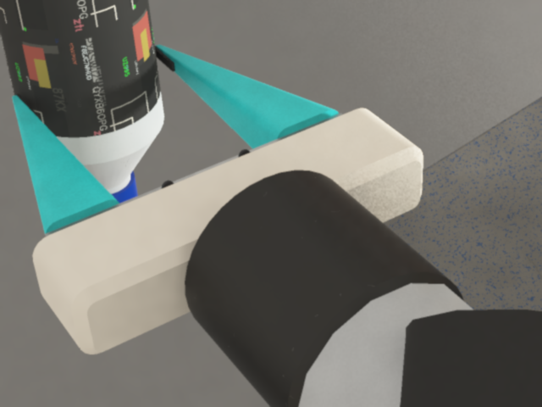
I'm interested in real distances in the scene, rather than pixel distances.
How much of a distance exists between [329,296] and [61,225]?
0.121 m

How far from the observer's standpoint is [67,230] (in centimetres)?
41.4

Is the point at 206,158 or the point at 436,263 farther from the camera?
the point at 206,158

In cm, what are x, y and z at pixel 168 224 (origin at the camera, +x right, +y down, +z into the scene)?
(-3.7, 0.7, 41.3)

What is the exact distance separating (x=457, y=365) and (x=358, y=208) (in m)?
0.098

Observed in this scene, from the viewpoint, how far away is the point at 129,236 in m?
0.409

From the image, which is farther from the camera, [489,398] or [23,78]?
[23,78]

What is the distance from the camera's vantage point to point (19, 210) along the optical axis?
1.879 meters

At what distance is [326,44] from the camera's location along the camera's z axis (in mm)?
1911

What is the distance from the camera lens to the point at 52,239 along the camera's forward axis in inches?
16.14

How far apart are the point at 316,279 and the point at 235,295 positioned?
32 mm

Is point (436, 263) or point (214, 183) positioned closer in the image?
point (214, 183)

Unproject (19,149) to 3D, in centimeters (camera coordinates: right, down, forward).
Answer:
(-42.0, -9.0, 192.1)

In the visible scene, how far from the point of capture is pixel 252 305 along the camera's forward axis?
370 millimetres

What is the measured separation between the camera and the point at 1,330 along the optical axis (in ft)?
5.930

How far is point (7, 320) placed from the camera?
1812mm

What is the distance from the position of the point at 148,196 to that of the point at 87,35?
0.094 m

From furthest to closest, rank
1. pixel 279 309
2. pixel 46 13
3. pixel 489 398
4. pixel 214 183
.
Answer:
pixel 46 13, pixel 214 183, pixel 279 309, pixel 489 398

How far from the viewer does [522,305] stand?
30.58 inches

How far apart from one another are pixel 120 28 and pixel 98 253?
0.418 feet

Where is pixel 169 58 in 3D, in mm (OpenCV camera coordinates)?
(-46, -66, 530)

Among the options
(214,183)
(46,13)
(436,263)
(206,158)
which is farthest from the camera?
(206,158)

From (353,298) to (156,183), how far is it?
1528mm
